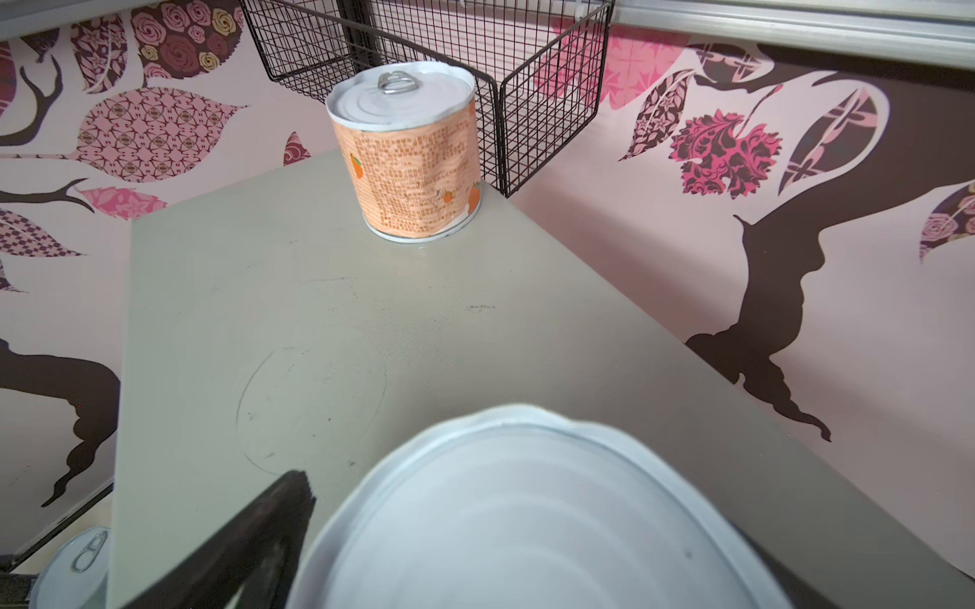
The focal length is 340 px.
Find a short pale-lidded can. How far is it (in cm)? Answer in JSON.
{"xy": [401, 110], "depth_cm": 16.2}
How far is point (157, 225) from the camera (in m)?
0.219
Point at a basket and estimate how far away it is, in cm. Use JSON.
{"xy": [350, 43], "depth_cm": 47.8}
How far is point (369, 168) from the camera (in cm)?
16.6
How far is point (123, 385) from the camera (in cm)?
14.8
